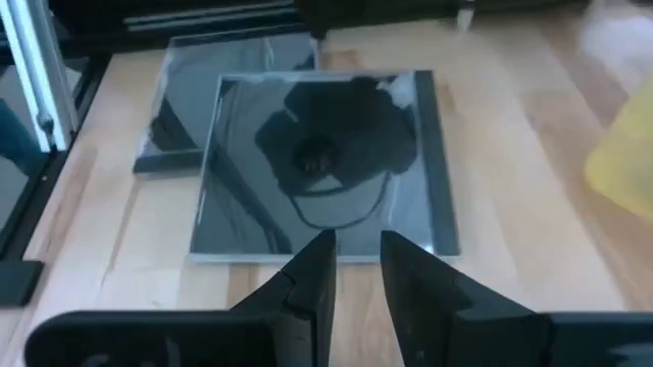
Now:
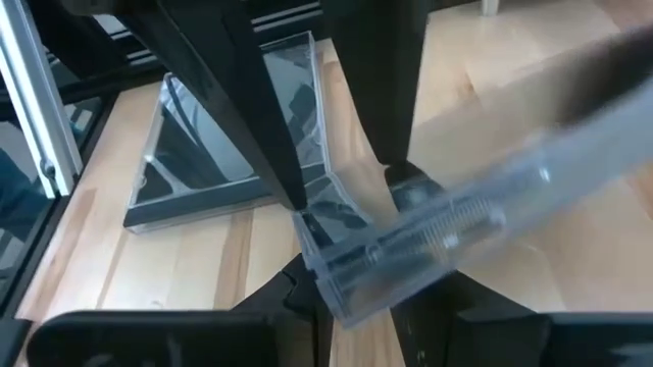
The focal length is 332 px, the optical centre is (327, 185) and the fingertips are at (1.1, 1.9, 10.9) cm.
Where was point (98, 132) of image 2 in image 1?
[92, 91]
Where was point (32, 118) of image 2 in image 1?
[32, 68]
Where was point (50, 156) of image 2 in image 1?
[49, 109]
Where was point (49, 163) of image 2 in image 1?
[46, 116]
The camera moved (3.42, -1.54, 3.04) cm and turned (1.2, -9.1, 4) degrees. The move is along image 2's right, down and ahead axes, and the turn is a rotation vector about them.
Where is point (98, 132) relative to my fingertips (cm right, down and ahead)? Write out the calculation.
Match in image 1: (92, 91)
Lens distortion: small
With the camera's turn undone = (92, 91) rotated by (-1.2, 9.1, -4) degrees = (160, 120)
Parallax in x = 160 - 98 = 62 px
Pixels from centre = 160 - 327 = -167 px
Depth = (focal length * move right - pixels from centre * move ahead) / parallax = (332 * 3.42 - (-167) * 3.04) / 62 = (1135.44 - (-507.68)) / 62 = 1643.12 / 62 = 26.5 cm
Right of the camera ≈ -18.5 cm
Down from the camera ≈ -4.4 cm
Offset = (right, down, depth) - fingertips = (-18.5, -4.4, 26.5) - (1.1, 1.9, 10.9) = (-19.6, -6.3, 15.6) cm
Would closing now pinch that exact spot? no
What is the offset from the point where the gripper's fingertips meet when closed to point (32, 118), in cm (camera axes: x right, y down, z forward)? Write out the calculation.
Match in image 1: (32, 68)
Lens distortion: small
With the camera's turn undone = (32, 68) rotated by (-1.2, 9.1, -4) degrees = (111, 105)
Parallax in x = 111 - 32 = 79 px
Pixels from centre = 111 - 327 = -216 px
Depth = (focal length * move right - pixels from centre * move ahead) / parallax = (332 * 3.42 - (-216) * 3.04) / 79 = (1135.44 - (-656.64)) / 79 = 1792.08 / 79 = 22.7 cm
Right of the camera ≈ -20.4 cm
Down from the camera ≈ -4.7 cm
Offset = (right, down, depth) - fingertips = (-20.4, -4.7, 22.7) - (1.1, 1.9, 10.9) = (-21.5, -6.6, 11.8) cm
Would closing now pinch that exact spot? no
